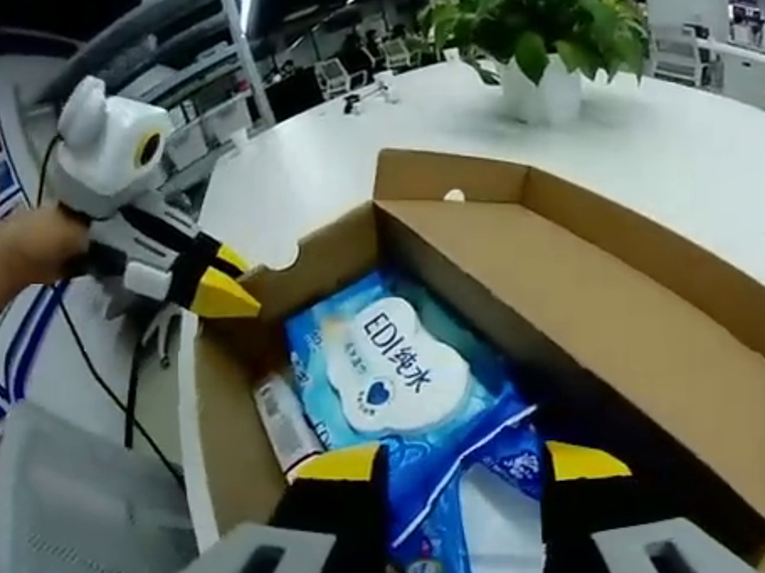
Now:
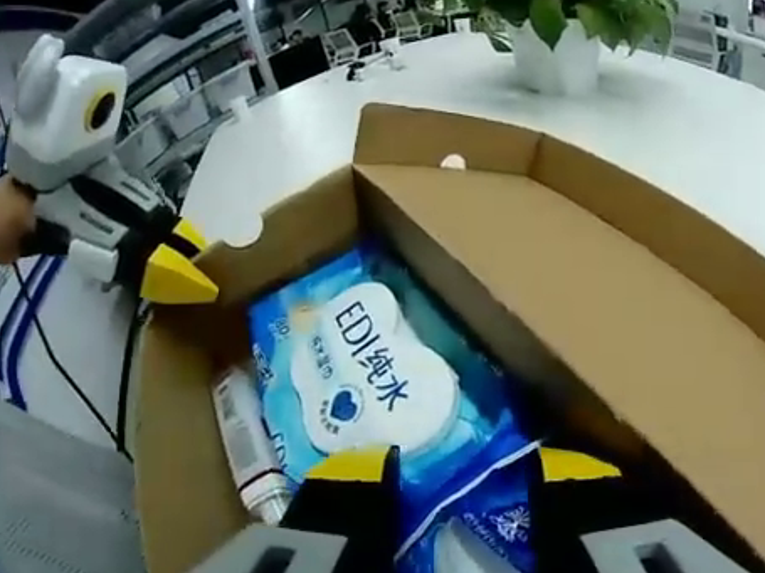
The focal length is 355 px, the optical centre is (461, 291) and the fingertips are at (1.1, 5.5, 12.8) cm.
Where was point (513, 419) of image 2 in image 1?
[514, 389]
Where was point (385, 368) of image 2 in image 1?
[411, 362]
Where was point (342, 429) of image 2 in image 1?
[377, 411]
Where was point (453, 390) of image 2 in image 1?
[465, 375]
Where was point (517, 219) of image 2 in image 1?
[510, 241]
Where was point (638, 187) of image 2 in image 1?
[613, 210]
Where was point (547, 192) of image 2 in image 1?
[536, 217]
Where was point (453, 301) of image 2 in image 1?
[463, 308]
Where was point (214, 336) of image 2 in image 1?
[252, 349]
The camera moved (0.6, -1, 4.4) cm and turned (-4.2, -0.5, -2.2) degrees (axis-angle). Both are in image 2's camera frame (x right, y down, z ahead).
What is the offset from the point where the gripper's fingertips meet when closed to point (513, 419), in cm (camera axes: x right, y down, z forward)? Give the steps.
In image 1: (514, 389)
Lens distortion: small
Without the rotation = (514, 389) rotated by (4.2, 0.5, 2.2) degrees = (513, 364)
Parallax in y = 364 - 419 = -55 px
Pixels from centre = 364 - 291 = 73 px
Depth = (focal length · move down - pixels from centre · move ahead) / parallax = (355 · (-1) - 73 · 4.4) / (-55) = (-355 - 321.2) / (-55) = -676.2 / (-55) = 12.3 cm
Right of the camera ≈ 1.9 cm
Down from the camera ≈ 4.7 cm
From the fingertips = (right, down, depth) - fingertips = (1.9, 4.7, 12.3) - (1.1, 5.5, 12.8) = (0.8, -0.8, -0.5) cm
Between the fingers? yes
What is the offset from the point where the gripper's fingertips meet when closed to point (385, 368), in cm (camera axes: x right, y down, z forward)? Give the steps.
In image 1: (411, 362)
Lens distortion: small
Without the rotation = (411, 362) rotated by (4.2, 0.5, 2.2) degrees = (413, 333)
Parallax in y = 333 - 368 = -35 px
Pixels from centre = 333 - 291 = 42 px
Depth = (focal length · move down - pixels from centre · move ahead) / parallax = (355 · (-1) - 42 · 4.4) / (-35) = (-355 - 184.8) / (-35) = -539.8 / (-35) = 15.4 cm
Right of the camera ≈ -3.4 cm
Down from the camera ≈ 3.5 cm
From the fingertips = (right, down, depth) - fingertips = (-3.4, 3.5, 15.4) - (1.1, 5.5, 12.8) = (-4.5, -2.0, 2.6) cm
Between the fingers? no
